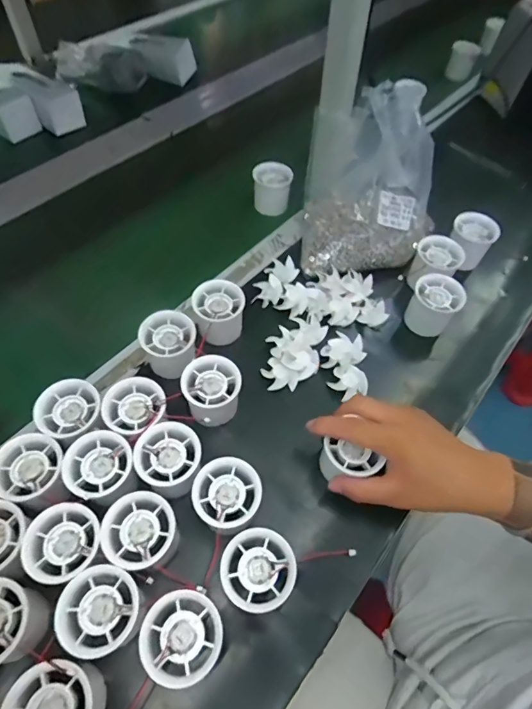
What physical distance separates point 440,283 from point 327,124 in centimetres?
23.7

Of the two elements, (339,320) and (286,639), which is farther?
(339,320)

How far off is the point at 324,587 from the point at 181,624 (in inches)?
4.98

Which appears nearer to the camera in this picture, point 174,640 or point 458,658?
point 174,640

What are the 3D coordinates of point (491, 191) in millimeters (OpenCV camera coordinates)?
(427, -309, 804)

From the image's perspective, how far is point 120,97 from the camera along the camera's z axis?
836 mm

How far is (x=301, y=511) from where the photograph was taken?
39.5cm

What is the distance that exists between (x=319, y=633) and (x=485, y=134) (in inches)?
37.70

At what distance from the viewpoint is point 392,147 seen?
49.2cm

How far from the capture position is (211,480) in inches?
14.36

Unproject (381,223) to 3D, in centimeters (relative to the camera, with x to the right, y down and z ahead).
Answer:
(14.9, -16.8, 54.6)

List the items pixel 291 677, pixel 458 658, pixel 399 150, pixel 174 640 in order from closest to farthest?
pixel 174 640 < pixel 291 677 < pixel 458 658 < pixel 399 150

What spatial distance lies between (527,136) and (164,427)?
0.860 metres

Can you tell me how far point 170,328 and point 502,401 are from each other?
1321 millimetres

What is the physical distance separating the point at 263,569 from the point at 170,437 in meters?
0.136

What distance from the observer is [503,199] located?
80.2cm

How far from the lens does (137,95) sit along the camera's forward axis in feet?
2.782

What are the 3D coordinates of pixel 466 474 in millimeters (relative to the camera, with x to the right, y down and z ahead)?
(168, 100, 355)

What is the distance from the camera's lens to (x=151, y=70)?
0.834 meters

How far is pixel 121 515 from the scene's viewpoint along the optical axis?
0.344 meters

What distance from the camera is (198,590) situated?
0.319 meters

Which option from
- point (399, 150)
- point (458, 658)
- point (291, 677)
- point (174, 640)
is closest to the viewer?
point (174, 640)

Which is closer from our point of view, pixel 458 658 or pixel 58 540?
pixel 58 540
